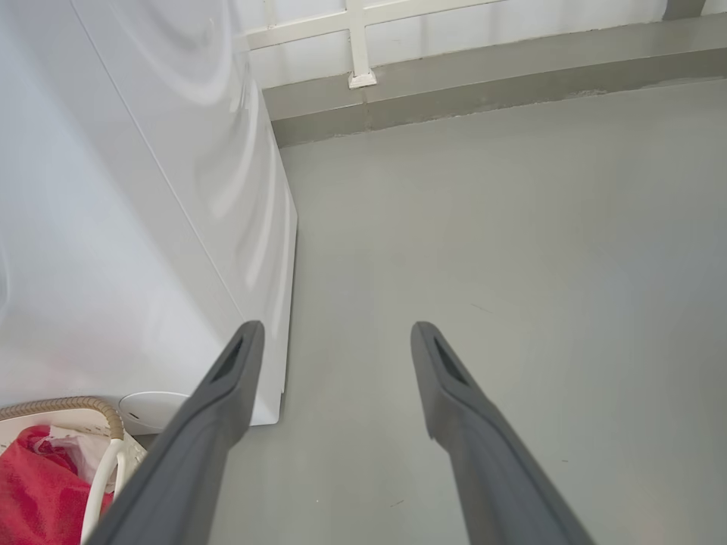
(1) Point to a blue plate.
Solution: I can't tell, because I don't see any blue plate.
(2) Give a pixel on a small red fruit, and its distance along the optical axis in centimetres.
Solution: The camera can't see the small red fruit from here.
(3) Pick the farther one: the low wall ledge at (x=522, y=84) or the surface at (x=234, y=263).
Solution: The low wall ledge at (x=522, y=84)
